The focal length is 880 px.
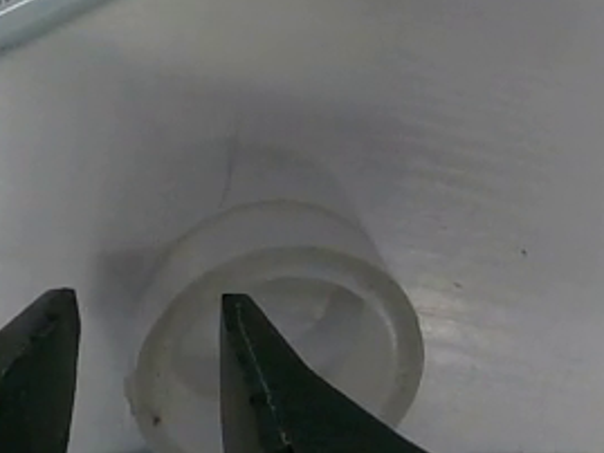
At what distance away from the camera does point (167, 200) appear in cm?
15.4

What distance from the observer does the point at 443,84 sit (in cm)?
15.5

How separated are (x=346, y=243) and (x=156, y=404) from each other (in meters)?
0.044

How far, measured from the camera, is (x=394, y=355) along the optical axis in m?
0.165

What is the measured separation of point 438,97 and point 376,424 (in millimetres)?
77

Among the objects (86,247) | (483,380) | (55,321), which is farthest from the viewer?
(483,380)

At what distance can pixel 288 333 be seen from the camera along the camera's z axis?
0.555 ft

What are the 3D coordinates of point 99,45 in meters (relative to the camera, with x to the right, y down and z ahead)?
(-0.033, -0.030, 0.141)

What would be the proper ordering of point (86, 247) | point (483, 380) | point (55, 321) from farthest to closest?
1. point (483, 380)
2. point (86, 247)
3. point (55, 321)

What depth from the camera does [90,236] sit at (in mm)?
154

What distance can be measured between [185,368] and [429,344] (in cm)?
4.8

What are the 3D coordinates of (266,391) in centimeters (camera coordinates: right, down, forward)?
(-0.4, 1.9, 10.1)

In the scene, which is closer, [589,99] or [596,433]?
[589,99]

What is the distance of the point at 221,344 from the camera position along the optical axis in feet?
0.520

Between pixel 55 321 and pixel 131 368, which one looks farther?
pixel 131 368

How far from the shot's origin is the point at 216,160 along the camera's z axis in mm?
153

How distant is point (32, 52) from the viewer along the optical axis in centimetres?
13.9

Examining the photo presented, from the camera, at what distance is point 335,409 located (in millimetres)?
97

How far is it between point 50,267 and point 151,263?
0.018 metres

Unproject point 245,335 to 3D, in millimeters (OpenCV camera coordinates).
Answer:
(-8, 15, 124)

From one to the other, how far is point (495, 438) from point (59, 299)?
9.7 cm

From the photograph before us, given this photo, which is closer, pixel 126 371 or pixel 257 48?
pixel 257 48

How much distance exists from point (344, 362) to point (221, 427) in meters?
0.026
